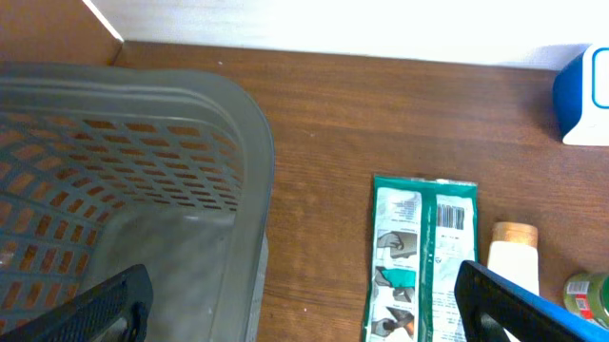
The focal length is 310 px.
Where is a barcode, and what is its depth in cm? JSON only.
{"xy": [451, 214], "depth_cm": 41.8}
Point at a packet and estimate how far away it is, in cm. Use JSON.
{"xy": [423, 212], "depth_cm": 42.3}
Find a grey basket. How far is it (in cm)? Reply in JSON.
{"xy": [136, 147], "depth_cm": 27.3}
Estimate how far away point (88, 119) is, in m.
0.237
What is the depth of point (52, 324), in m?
0.061
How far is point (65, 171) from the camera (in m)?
0.333
